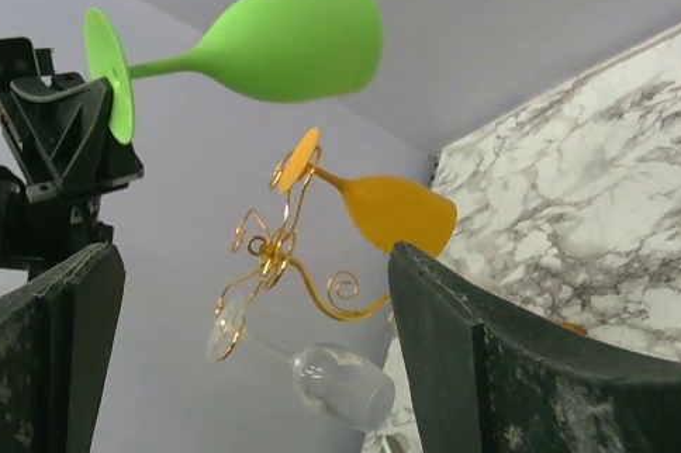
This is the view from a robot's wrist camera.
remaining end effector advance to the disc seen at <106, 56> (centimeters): 16.6
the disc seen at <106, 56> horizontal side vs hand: left
